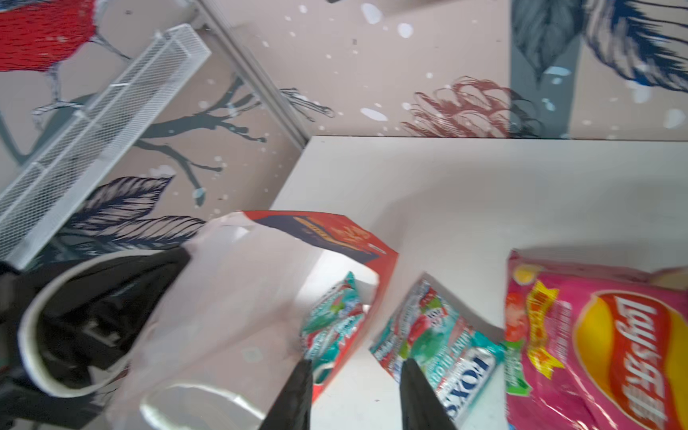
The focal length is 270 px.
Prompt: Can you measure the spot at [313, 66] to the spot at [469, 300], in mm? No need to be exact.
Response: 532 mm

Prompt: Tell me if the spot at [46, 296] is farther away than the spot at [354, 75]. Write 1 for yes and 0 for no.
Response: 0

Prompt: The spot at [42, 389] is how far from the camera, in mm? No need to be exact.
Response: 144 mm

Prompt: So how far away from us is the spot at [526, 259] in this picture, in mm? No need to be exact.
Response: 341 mm

